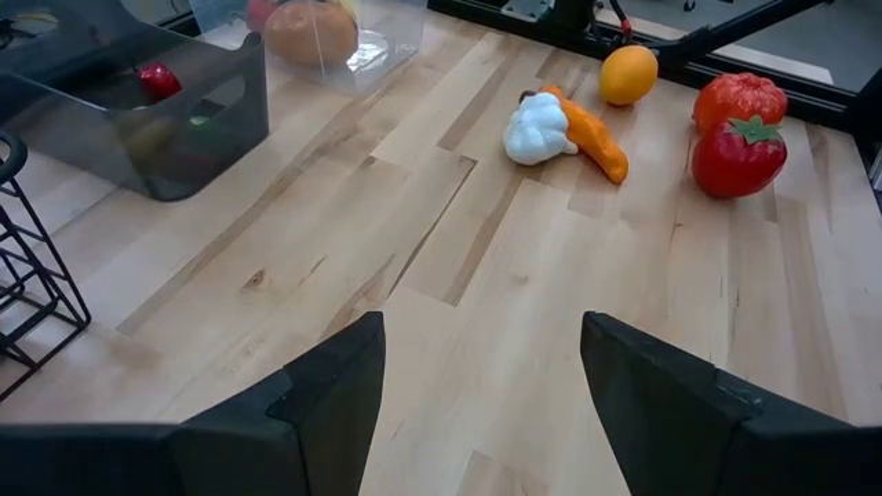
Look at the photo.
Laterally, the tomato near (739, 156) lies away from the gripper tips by 23.3 centimeters right.
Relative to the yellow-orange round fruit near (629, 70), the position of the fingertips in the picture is lower.
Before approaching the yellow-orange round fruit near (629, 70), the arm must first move 18.0 centimeters right and 7.5 centimeters up.
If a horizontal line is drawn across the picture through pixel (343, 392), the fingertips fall above it.
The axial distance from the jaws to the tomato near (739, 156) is 27.6 centimeters.
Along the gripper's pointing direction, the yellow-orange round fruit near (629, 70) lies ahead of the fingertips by 40.3 centimeters.
